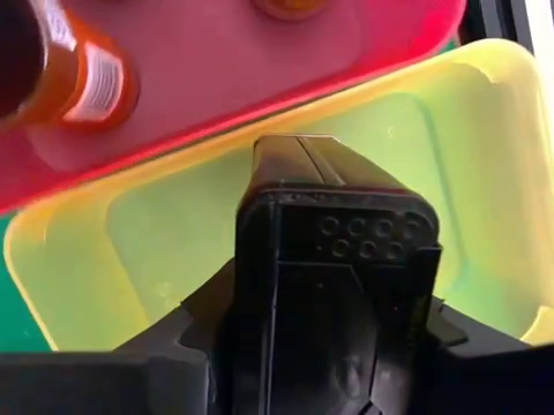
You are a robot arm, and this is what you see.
Pick the nearer of the yellow bin at pixel (x=468, y=172) and the black box at pixel (x=287, y=189).
Answer:
The black box is the nearer one.
Less than 14 inches between the lens and the surface at (x=130, y=74)? (Y/N)
Answer:
Y
Along the viewing direction, how far away is the surface at (x=237, y=236)?
Answer:
Somewhere near 2.5 inches.
What's the length of the vector from the yellow bin at pixel (x=468, y=172) to the surface at (x=375, y=89)?
Answer:
Around 3.2 inches.
If I'm looking through this camera, how far away is the surface at (x=448, y=196)?
Answer:
7.6 inches, roughly.
quick check: the surface at (x=442, y=146) or the surface at (x=201, y=332) closer to cam?
Answer:
The surface at (x=201, y=332) is in front.
